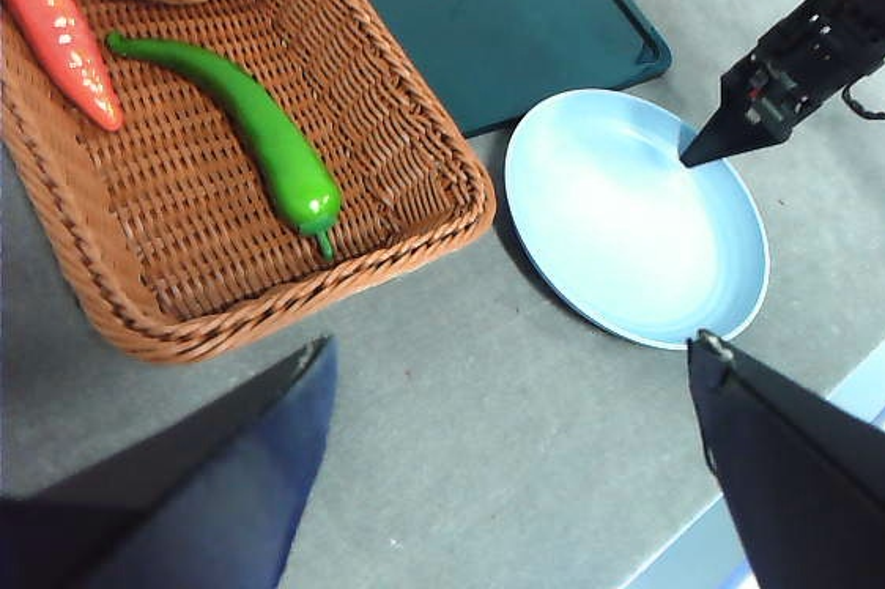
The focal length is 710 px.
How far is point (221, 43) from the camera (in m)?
0.431
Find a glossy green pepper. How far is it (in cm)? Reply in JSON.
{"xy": [274, 134], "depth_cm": 37.3}
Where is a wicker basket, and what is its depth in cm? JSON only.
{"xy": [460, 211], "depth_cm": 37.5}
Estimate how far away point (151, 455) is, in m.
0.086
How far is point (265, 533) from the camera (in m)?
0.101
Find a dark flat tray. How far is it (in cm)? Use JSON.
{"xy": [498, 24], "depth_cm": 54.5}
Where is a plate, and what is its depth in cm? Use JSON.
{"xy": [630, 221], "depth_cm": 49.6}
